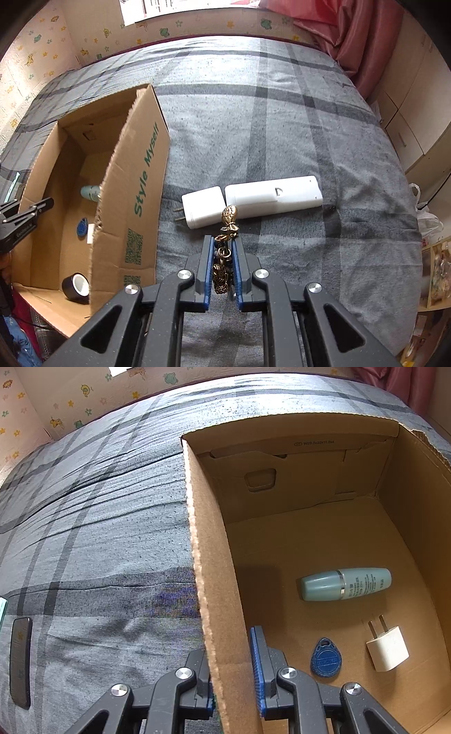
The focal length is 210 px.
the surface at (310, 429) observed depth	14.8 cm
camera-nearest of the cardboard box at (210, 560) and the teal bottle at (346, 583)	The cardboard box
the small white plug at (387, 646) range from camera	11.6 cm
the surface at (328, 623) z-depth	16.0 cm
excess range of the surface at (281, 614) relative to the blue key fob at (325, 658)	3.0 cm
